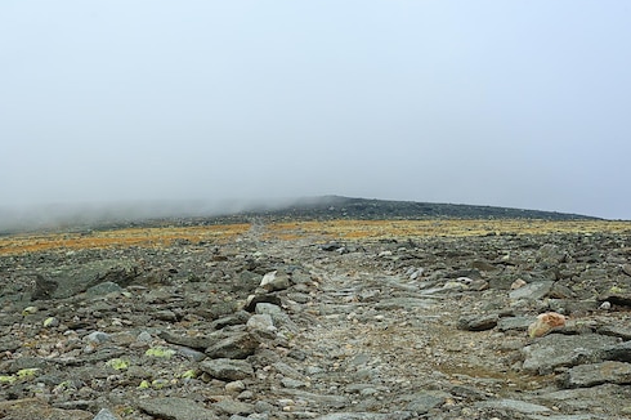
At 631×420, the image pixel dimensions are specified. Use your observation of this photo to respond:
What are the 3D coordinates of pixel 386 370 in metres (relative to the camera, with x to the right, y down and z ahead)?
(1.22, 2.74, 9.50)

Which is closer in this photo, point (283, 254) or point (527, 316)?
point (527, 316)

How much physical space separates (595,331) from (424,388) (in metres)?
3.55

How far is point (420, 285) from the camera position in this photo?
18557 mm

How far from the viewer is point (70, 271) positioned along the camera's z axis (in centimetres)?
1834

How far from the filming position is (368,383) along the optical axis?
348 inches

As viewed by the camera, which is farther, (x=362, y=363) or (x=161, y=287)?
(x=161, y=287)

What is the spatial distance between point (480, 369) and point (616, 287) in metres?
6.10

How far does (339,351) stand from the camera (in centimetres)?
1138

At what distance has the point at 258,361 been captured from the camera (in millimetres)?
9513

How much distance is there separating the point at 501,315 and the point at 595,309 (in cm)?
185

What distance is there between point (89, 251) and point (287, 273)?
76.5 feet

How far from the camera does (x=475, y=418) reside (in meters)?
6.37

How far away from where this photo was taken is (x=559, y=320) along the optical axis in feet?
34.4

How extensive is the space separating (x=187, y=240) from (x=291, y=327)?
37.5 m

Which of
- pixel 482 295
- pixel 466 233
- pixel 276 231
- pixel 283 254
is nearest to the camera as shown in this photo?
pixel 482 295

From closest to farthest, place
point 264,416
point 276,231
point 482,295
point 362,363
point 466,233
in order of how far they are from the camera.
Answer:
point 264,416
point 362,363
point 482,295
point 466,233
point 276,231

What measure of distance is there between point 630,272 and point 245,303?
34.9ft

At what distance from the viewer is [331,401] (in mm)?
8009

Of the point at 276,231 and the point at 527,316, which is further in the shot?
the point at 276,231

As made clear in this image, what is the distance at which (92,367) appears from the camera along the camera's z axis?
28.7 feet

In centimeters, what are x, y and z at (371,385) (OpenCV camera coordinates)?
(87, 274, 863)

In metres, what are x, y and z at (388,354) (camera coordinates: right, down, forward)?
(1.38, 2.76, 10.61)
